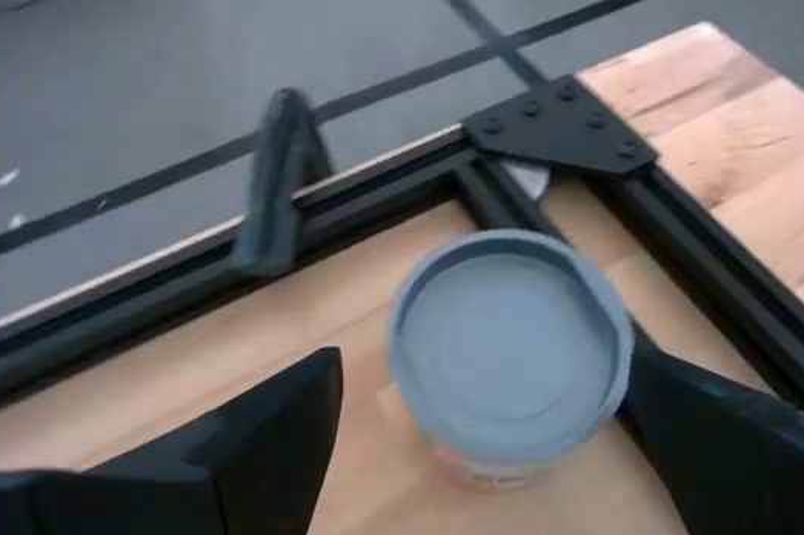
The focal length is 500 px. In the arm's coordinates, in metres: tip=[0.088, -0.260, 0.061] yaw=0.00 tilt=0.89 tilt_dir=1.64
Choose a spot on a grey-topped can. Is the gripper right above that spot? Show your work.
Grey-topped can: pixel (508, 352)
Going straight down, the gripper lands at: (497, 403)
Gap right in the image ≈ 0.004 m
Gap up in the image ≈ 0.014 m
Image right, in the arm's axes = (cos(yaw), sin(yaw)) = (cos(0.00), sin(0.00)) = (1.000, 0.000)
Image up, in the arm's axes = (-sin(yaw), cos(yaw)) = (0.000, 1.000)
Move = gap right × image right + gap up × image up = 0.004 × (1.000, 0.000) + 0.014 × (0.000, 1.000) = (0.004, 0.014) m
New position = tip + move = (0.088, -0.260) + (0.004, 0.014) = (0.092, -0.246) m
Length of the move = √(0.004² + 0.014²) = 0.015 m
Lined up (within 0.02 m)? 0.015 < 0.02, so yes
